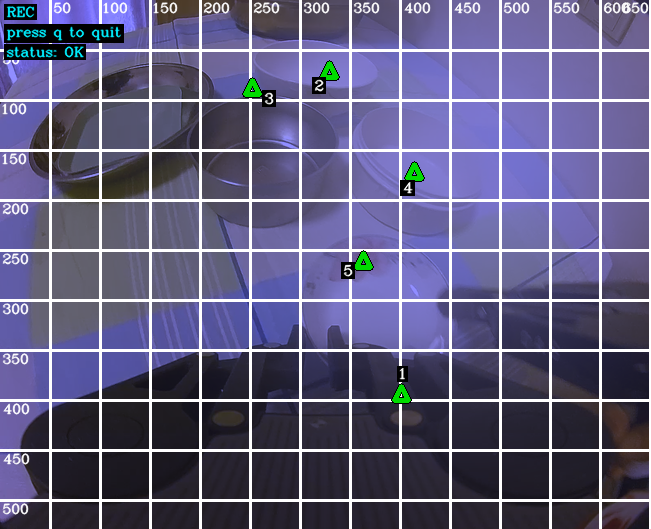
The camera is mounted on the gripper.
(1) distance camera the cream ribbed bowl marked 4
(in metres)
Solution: 0.286 m
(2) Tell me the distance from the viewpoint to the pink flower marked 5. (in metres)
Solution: 0.194 m
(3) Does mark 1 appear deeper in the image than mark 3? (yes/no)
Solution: no
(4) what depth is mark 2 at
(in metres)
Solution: 0.296 m
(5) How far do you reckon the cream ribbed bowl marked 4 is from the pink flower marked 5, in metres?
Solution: 0.144 m
